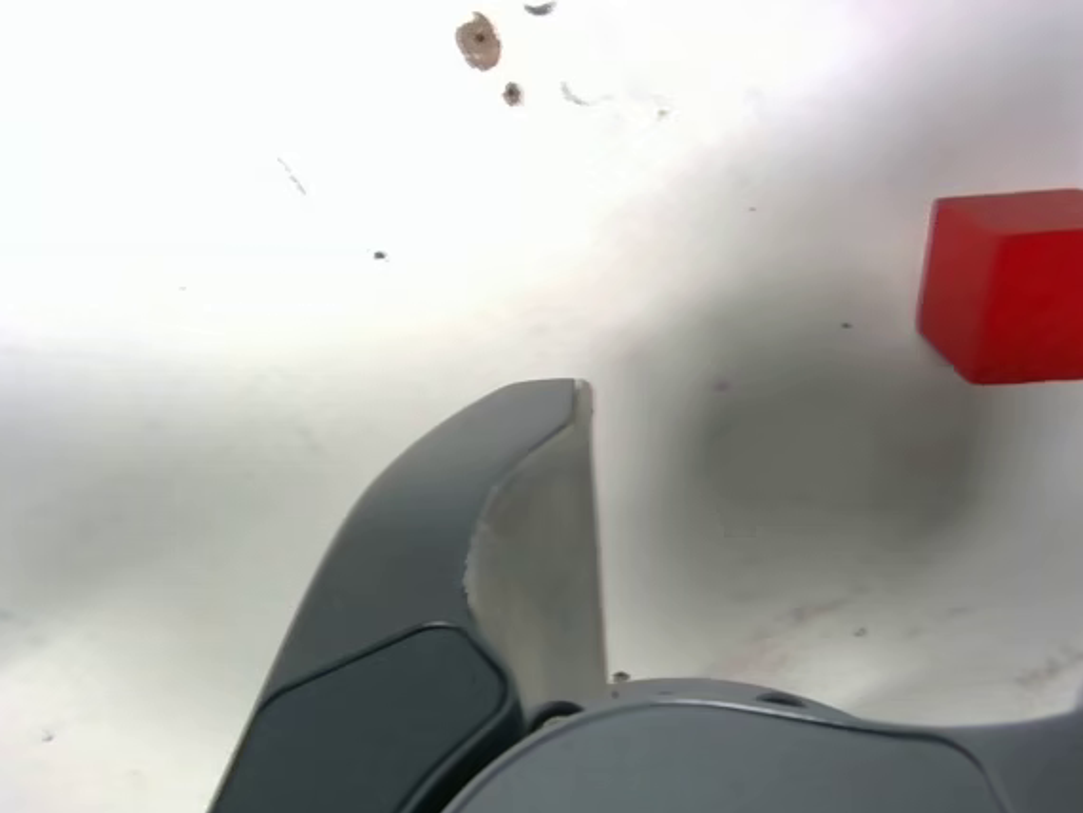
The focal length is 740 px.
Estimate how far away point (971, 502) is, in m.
0.261
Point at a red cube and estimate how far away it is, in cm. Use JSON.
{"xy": [1038, 282], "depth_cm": 17.9}
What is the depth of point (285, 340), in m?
0.234
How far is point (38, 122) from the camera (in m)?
0.201
